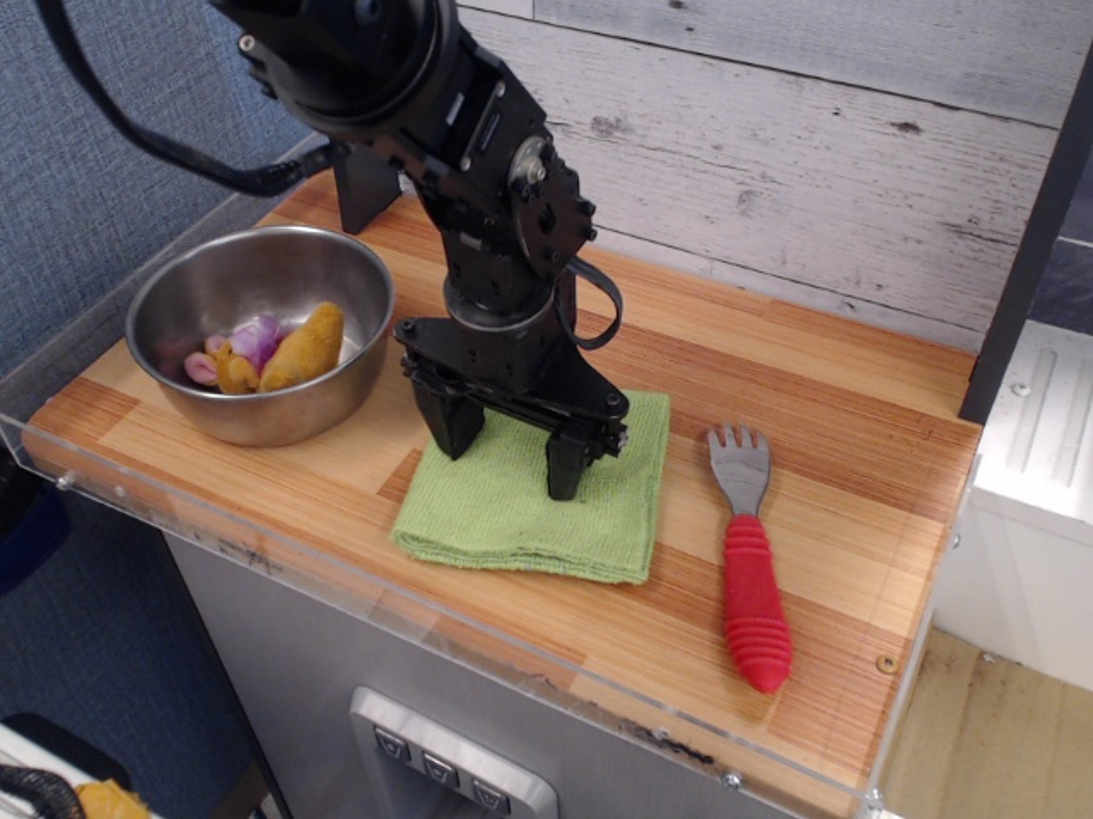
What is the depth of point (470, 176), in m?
0.293
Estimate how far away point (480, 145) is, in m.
0.291
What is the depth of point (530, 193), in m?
0.317
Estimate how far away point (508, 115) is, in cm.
29.6
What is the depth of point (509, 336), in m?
0.373
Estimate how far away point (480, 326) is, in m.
0.362
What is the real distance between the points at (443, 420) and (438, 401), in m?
0.013
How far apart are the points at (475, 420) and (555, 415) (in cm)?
6.3
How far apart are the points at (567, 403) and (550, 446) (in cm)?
2.3
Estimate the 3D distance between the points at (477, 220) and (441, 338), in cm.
8.4
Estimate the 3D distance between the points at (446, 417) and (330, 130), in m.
0.199
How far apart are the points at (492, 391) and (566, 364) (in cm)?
3.1
